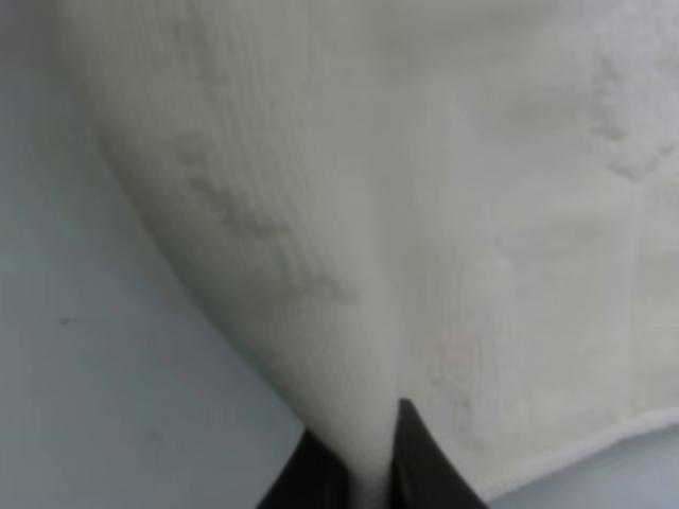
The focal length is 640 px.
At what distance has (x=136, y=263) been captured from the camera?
0.133 meters

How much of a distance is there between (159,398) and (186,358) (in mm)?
11

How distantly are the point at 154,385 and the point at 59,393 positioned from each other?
0.020 meters

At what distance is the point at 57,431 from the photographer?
0.140 meters

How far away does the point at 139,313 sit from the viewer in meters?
0.136

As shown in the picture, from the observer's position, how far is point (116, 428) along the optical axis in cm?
10.5

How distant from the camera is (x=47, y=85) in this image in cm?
12.4

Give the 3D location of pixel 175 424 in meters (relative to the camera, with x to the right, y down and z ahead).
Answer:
(-0.036, 0.037, 0.143)

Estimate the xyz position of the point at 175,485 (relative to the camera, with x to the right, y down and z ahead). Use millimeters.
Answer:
(-37, 51, 147)

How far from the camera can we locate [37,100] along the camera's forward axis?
0.407 feet

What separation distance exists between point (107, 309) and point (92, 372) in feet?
0.049

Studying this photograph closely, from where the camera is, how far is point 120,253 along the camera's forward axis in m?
0.132

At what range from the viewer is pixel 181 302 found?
0.137 m

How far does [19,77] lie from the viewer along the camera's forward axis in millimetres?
123

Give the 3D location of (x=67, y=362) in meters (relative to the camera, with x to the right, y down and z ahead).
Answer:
(-0.057, 0.022, 0.136)

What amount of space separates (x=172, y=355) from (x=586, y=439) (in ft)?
0.361

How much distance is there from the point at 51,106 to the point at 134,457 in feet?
0.224
